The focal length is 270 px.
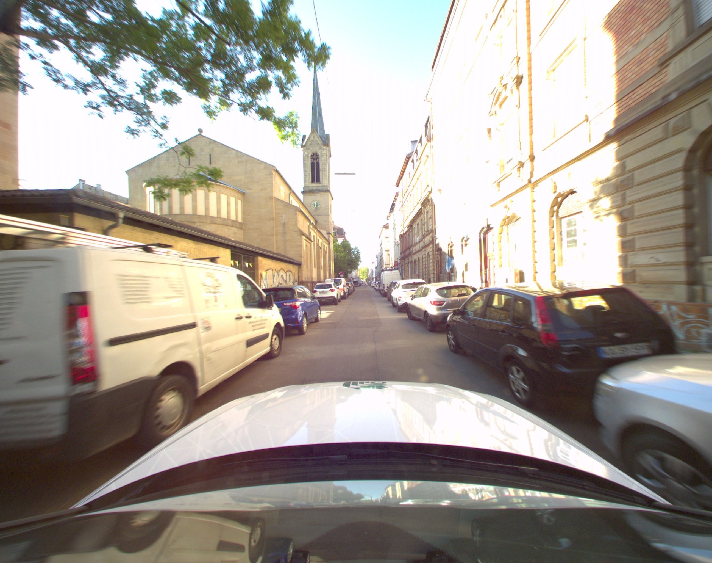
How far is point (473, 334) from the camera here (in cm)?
444

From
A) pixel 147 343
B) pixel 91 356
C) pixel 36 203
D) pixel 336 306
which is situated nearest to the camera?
pixel 91 356

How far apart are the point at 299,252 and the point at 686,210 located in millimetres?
25103

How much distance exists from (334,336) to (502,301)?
4869mm

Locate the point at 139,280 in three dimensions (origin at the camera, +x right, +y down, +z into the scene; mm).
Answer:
(-2101, 7, 2529)

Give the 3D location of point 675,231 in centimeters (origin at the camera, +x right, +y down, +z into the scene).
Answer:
(584, -89, 496)

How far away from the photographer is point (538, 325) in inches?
122

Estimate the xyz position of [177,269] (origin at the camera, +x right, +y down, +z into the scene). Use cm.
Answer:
(-212, -12, 308)

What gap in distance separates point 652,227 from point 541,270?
11.5 feet

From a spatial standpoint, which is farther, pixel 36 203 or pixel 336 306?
pixel 336 306

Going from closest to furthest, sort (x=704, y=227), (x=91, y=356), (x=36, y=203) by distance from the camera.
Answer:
(x=91, y=356) < (x=704, y=227) < (x=36, y=203)

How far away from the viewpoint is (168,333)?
106 inches

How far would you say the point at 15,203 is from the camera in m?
6.17

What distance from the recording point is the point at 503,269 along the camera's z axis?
10.3 m

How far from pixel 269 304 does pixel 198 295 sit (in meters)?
1.89

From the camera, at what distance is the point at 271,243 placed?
1040 inches

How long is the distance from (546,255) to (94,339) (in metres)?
10.2

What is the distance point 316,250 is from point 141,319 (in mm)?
35689

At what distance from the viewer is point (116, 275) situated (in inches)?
90.5

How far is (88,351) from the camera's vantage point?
6.57 ft

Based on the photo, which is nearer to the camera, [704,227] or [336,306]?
[704,227]

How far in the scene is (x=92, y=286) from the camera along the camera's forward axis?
6.92 ft
